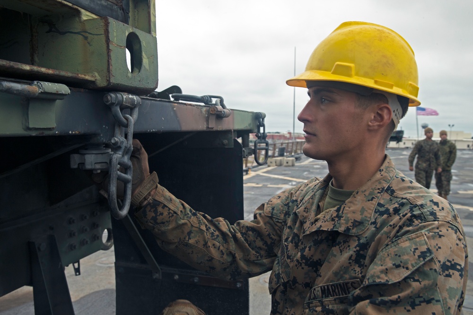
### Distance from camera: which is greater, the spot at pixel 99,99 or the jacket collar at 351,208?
jacket collar at 351,208

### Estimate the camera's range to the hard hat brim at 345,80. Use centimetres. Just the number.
121.2

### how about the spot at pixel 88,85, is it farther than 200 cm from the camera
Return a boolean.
False

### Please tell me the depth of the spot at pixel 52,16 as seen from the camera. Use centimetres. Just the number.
102.8

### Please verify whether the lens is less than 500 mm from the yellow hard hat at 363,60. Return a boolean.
False

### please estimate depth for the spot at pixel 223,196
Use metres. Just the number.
1.603

